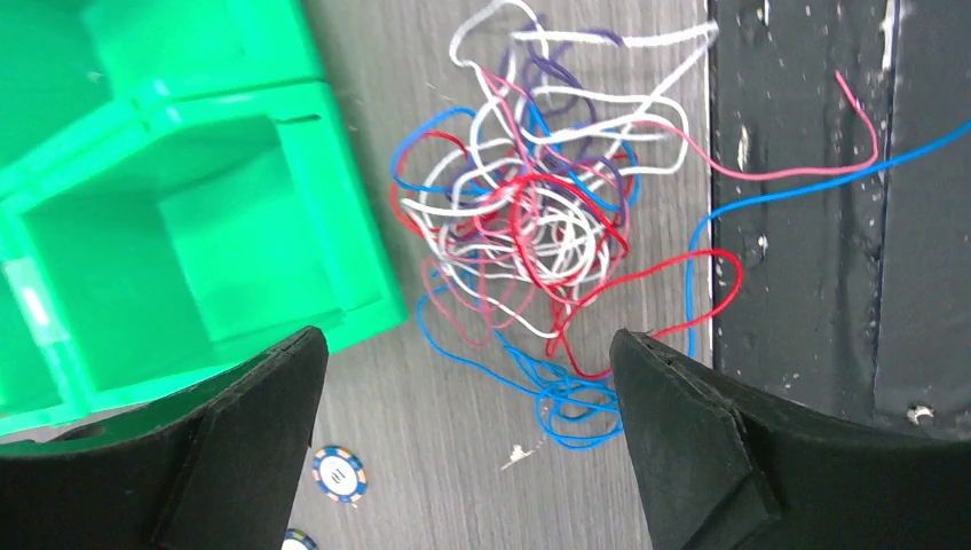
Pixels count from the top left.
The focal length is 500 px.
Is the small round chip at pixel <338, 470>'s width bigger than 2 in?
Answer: nope
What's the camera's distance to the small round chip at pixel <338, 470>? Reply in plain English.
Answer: Seen from the camera, the small round chip at pixel <338, 470> lies at a depth of 13 in.
